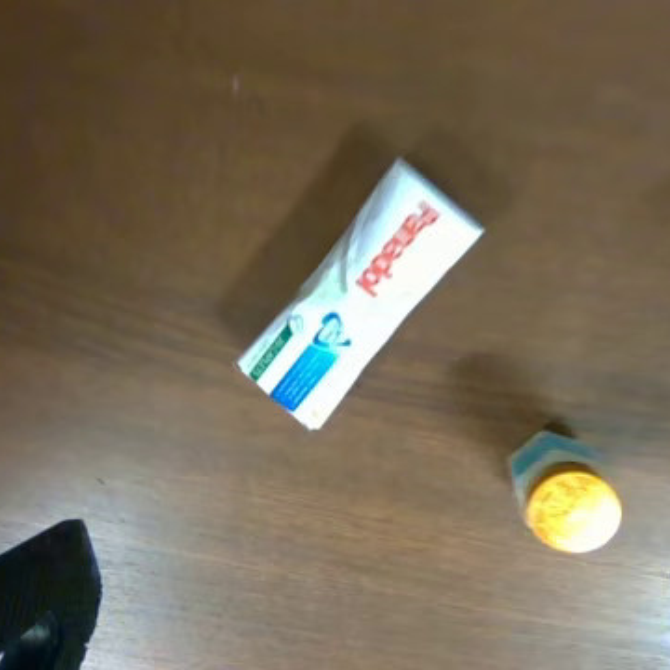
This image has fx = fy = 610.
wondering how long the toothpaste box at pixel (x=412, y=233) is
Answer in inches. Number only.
4.8
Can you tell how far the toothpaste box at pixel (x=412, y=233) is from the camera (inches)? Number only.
10.6
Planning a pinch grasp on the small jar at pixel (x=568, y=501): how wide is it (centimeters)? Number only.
3.7
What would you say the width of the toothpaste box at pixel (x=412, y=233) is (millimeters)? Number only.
44
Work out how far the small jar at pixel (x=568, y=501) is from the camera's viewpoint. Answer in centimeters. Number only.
26.4
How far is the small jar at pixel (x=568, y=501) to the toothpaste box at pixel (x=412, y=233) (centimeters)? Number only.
13.7
